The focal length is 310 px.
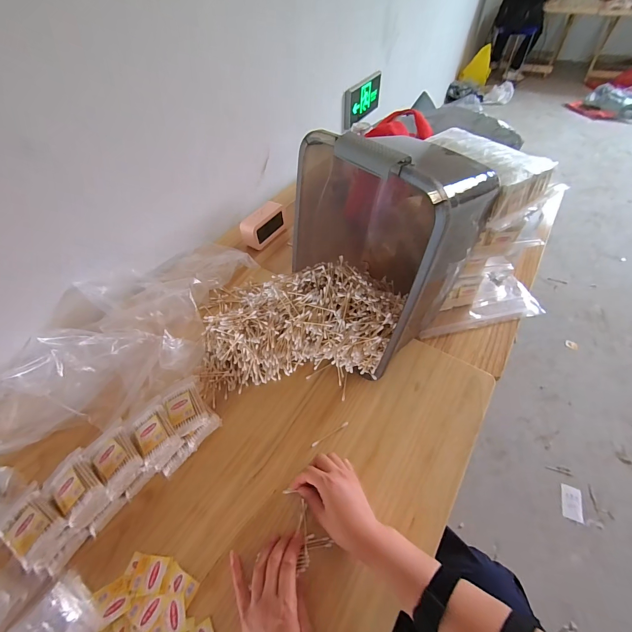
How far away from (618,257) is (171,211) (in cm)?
202.9

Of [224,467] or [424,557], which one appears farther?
[224,467]

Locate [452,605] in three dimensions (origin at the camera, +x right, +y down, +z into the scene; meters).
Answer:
(0.137, 0.291, 0.315)

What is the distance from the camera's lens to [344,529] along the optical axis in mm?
398

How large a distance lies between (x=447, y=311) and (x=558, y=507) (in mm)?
706

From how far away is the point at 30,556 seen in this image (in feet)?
1.28

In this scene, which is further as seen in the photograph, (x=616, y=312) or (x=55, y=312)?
(x=616, y=312)

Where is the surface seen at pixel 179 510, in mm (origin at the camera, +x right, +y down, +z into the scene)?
(-207, 295, 475)

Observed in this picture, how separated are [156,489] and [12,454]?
9.99 inches

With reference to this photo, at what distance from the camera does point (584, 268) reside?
61.38 inches

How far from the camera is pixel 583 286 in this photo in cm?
148.9

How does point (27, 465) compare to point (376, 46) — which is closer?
point (27, 465)

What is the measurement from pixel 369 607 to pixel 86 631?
35.1 centimetres

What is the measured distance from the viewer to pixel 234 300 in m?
0.72

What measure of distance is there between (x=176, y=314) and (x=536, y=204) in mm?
677

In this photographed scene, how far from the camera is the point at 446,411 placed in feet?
1.79

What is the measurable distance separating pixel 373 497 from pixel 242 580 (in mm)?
206

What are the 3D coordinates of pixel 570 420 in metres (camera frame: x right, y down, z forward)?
(0.845, 0.346, 1.041)

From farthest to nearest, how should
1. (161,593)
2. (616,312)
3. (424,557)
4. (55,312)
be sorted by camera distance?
(616,312)
(55,312)
(161,593)
(424,557)

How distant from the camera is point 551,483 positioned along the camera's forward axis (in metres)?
0.93

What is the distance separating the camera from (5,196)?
0.54 meters

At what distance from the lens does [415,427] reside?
532 millimetres

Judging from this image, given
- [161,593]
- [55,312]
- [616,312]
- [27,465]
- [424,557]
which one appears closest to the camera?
[424,557]
